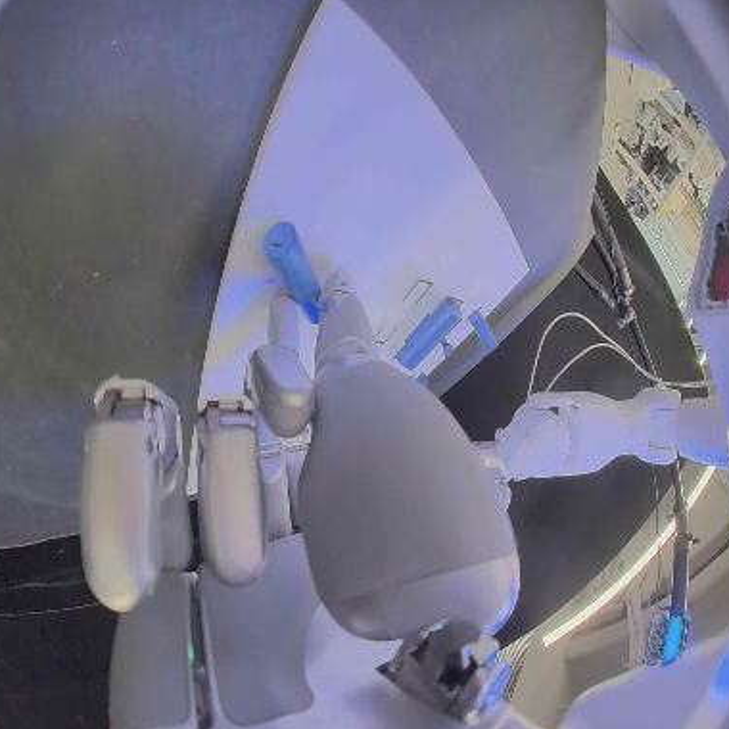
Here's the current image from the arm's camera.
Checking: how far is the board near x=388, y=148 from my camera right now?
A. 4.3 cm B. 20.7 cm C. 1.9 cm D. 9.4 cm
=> D
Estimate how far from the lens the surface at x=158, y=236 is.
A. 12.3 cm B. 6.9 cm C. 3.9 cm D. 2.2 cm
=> B
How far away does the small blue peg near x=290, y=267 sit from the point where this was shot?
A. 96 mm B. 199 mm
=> A
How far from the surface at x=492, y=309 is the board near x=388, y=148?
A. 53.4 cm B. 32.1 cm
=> B
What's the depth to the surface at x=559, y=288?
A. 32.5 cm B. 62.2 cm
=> B
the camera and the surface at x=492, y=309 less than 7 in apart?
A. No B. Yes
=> A
